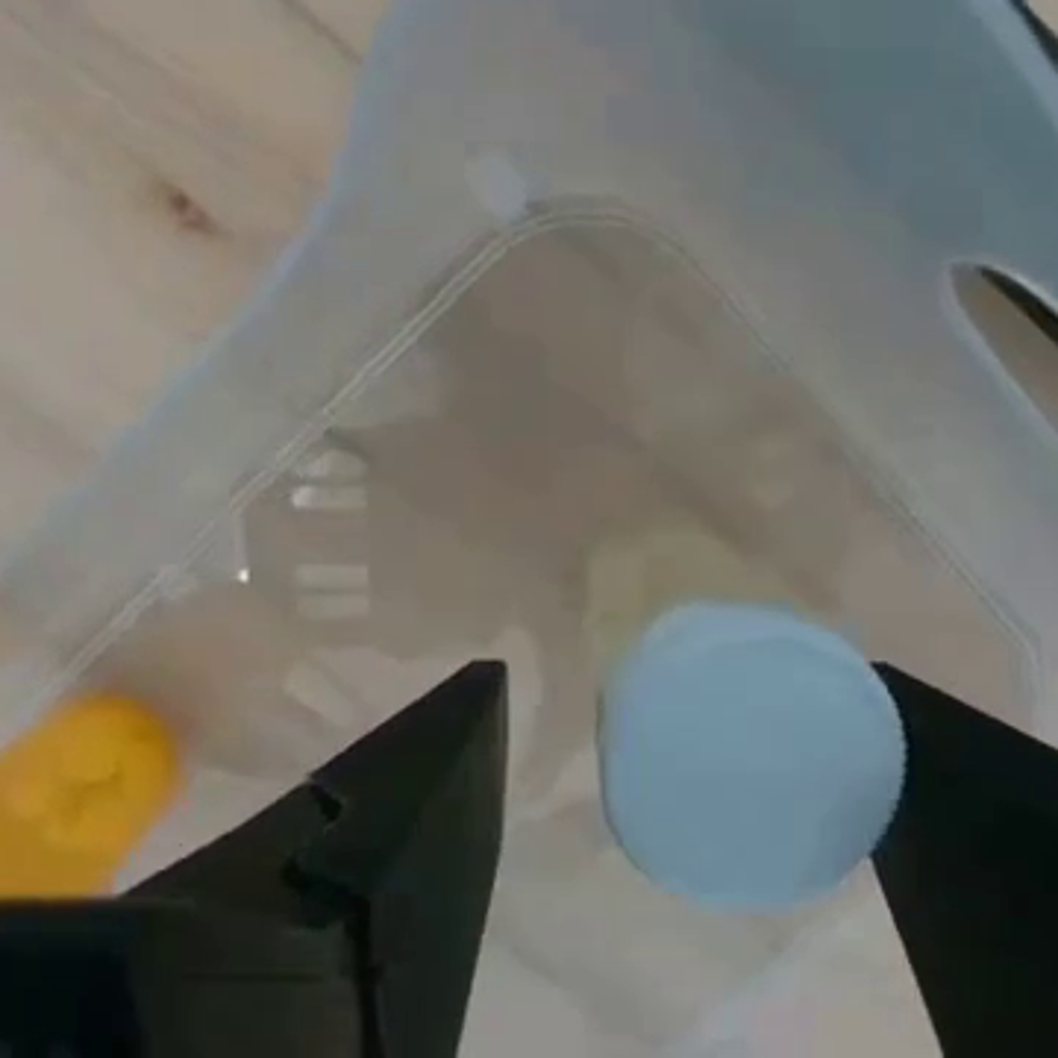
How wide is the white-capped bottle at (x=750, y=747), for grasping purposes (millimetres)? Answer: 26 millimetres
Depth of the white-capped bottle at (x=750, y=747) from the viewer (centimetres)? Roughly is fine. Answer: 8 centimetres
